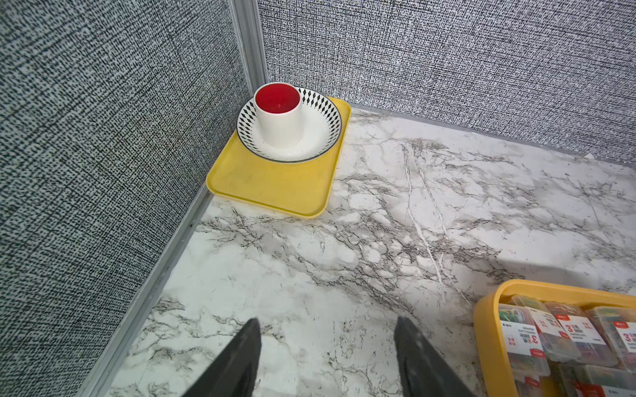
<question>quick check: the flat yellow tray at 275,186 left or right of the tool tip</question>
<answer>Left, I think.</answer>
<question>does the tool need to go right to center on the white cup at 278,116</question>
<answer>No</answer>
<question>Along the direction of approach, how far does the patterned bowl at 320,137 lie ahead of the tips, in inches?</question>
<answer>15 inches forward.</answer>
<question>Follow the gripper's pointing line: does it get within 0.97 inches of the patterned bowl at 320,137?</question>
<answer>Yes</answer>
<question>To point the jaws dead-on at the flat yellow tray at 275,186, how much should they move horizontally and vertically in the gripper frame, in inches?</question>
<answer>The gripper should go 4 inches left and 3 inches down.</answer>
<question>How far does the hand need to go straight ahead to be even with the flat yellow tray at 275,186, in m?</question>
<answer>0.31 meters in the pointing direction.</answer>
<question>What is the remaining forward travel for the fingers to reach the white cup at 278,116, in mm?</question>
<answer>328 millimeters from the fingertips.</answer>
